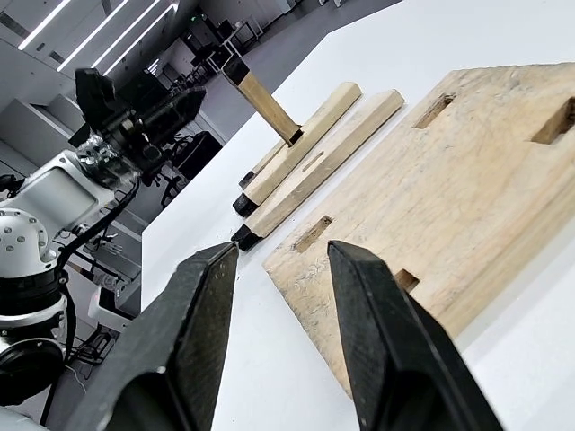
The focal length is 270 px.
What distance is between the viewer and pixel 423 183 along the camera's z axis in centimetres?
17.9

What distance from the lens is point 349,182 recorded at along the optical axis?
0.23m

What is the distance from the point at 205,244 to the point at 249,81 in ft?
0.77

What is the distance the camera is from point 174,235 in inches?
20.93

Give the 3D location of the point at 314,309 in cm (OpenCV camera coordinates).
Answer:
(1.9, 5.1, 17.9)

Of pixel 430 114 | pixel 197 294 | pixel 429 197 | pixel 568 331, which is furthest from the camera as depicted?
pixel 430 114

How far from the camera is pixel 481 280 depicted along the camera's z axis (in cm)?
12.8

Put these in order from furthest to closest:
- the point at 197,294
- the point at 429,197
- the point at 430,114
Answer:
the point at 430,114
the point at 429,197
the point at 197,294

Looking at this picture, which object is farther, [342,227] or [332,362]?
[342,227]

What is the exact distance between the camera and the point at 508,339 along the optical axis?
125 millimetres

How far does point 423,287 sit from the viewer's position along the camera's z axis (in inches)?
5.39

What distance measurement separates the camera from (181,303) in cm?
6.3

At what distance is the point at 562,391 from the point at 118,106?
0.36 meters

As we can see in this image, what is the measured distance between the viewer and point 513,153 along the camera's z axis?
15.0cm

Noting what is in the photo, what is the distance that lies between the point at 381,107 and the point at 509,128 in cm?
14.8

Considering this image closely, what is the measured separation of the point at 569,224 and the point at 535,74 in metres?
0.11

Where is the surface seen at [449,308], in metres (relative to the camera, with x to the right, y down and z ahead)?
(0.077, 0.035, 0.127)

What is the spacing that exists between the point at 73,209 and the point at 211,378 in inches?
11.48

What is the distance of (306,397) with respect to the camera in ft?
0.56

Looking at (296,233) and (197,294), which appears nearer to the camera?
(197,294)

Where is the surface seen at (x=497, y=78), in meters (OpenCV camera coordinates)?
(0.153, -0.111, 0.196)

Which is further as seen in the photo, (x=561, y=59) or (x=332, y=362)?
(x=561, y=59)

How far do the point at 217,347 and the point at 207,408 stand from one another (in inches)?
0.55
